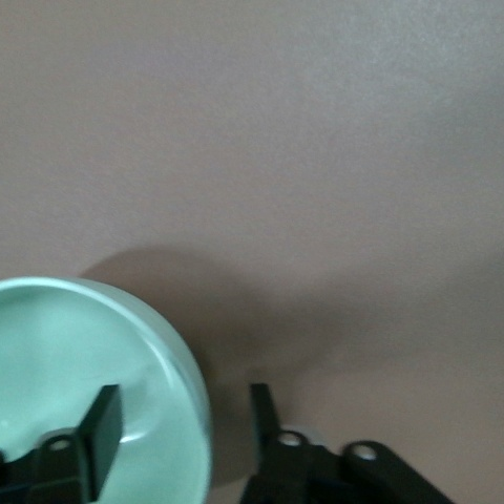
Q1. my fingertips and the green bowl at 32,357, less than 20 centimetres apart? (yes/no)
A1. yes

